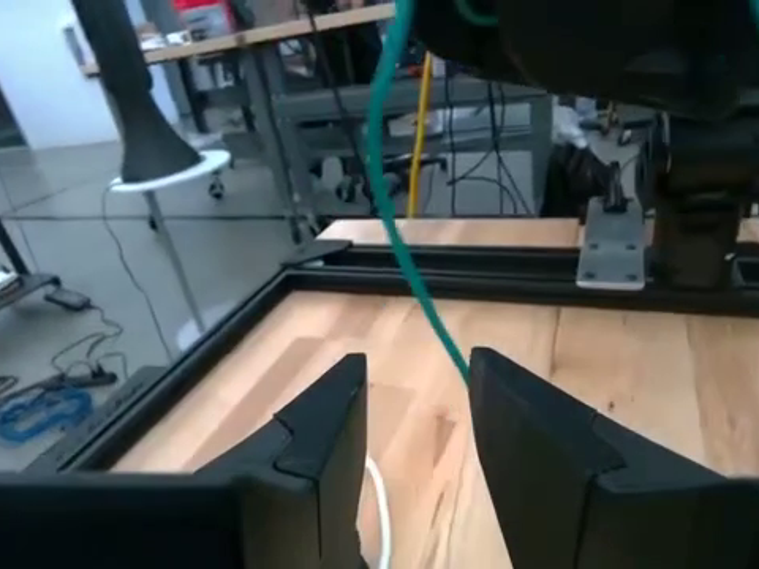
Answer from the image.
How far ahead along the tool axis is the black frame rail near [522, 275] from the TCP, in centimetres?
32.4 centimetres.
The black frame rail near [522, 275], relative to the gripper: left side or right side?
Right.
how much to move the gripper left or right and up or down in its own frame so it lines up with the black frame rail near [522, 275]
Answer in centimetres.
11.7 centimetres to the right, 8.5 centimetres down.
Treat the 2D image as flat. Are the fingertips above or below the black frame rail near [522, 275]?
Below.
